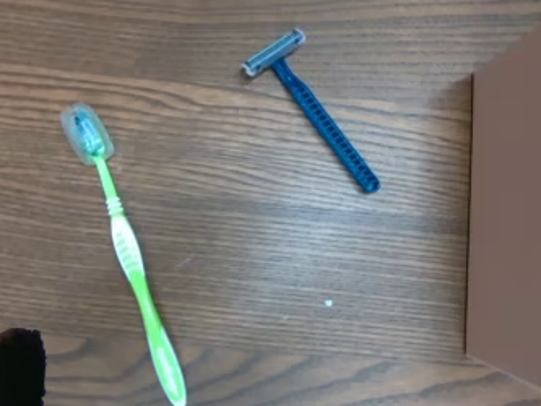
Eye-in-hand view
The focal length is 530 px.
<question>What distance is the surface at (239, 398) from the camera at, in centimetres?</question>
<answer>32.0 centimetres</answer>
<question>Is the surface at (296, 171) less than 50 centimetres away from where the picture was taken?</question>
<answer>yes</answer>
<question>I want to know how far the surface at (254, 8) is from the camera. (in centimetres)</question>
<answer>34.3 centimetres</answer>
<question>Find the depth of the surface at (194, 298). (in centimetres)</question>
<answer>32.4 centimetres</answer>
